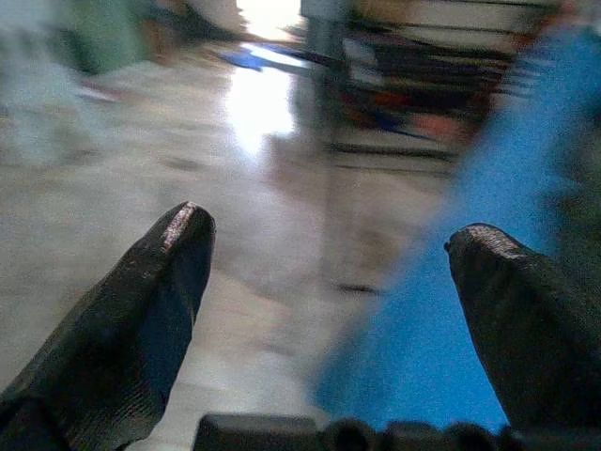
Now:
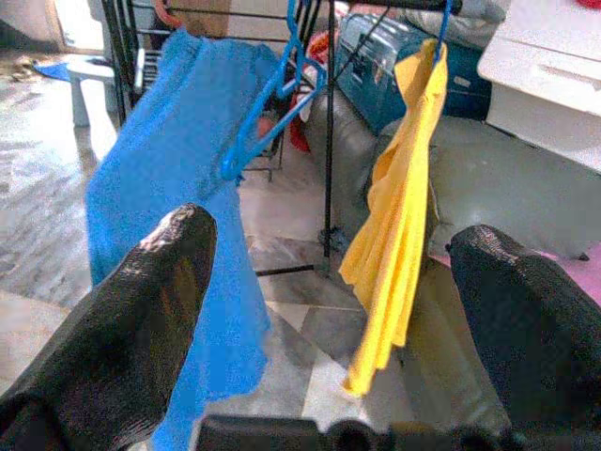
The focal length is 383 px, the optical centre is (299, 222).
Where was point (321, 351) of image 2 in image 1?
hidden
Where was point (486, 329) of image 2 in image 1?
on the gripper
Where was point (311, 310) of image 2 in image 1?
hidden
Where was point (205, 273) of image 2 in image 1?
on the gripper
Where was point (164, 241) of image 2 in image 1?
on the gripper
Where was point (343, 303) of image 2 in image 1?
hidden
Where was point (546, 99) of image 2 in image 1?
out of view
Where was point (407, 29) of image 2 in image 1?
out of view
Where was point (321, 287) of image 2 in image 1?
hidden
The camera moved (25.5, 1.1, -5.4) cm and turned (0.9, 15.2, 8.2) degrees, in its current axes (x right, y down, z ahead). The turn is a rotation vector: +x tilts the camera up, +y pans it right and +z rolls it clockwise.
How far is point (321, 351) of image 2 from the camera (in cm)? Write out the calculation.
Same point in image 1: hidden, so can't triangulate
Depth by eye ≈ 98.0 cm
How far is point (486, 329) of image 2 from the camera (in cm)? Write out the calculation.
Same point in image 1: it moves with the camera, so can't triangulate
Depth by eye ≈ 8.6 cm
